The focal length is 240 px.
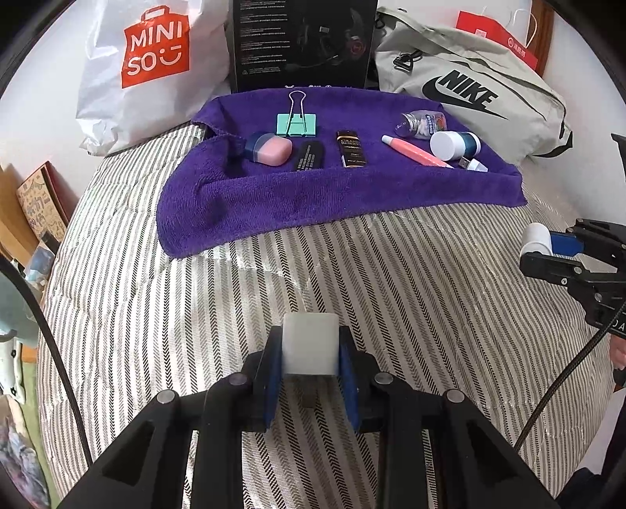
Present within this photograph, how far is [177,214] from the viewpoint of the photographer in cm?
13.3

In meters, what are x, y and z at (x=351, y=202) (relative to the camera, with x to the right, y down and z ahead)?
(0.029, -0.048, 0.161)

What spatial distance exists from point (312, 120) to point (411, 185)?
0.444ft

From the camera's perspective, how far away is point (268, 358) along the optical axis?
9.0 cm

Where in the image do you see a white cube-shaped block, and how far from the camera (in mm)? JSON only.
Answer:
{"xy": [312, 342], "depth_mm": 102}

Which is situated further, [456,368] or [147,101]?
[147,101]

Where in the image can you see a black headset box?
(303, 43)

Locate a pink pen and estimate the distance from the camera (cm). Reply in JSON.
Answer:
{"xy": [415, 150], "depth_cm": 21.2}

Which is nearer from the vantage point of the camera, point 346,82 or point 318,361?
point 318,361

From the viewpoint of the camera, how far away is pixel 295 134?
0.224 metres

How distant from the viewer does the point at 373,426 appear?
0.064 m

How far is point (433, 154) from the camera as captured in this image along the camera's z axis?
233mm

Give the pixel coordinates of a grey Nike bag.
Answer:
(477, 97)

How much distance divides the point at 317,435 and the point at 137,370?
0.110 metres

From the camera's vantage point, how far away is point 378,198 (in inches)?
6.47

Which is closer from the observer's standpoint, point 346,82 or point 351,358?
point 351,358

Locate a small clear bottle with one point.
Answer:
(420,123)

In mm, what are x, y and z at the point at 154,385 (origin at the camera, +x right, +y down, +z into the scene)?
(-89, 65, 106)

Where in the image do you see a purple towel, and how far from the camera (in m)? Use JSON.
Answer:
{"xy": [313, 196], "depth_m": 0.152}

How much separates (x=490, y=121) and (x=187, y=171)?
417mm

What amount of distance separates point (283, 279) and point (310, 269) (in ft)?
0.061

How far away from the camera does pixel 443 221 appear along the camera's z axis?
18.0 cm

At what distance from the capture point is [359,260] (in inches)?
6.13
